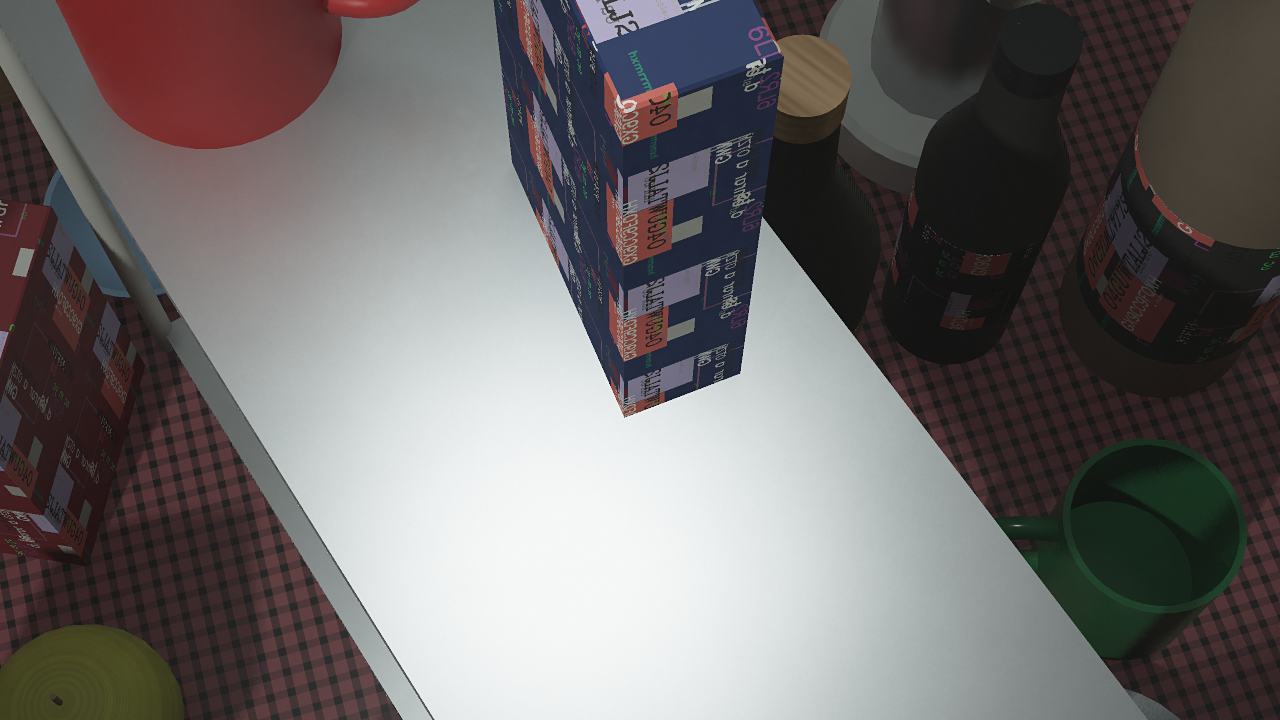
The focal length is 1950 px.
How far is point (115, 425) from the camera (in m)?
0.869
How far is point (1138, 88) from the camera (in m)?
0.959
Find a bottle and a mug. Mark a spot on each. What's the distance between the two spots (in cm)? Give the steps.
Bottle: pixel (985, 195), depth ≈ 76.3 cm
Mug: pixel (1137, 544), depth ≈ 86.4 cm
Offset in the image plane ≈ 16.9 cm
Depth offset = 86.4 − 76.3 = 10.1 cm
Distance = √(offset in the image plane² + depth offset²) = √(16.9² + 10.1²) = 19.7 cm
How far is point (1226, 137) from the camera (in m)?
0.698
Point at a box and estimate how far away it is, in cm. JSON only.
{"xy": [646, 173], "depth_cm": 42.3}
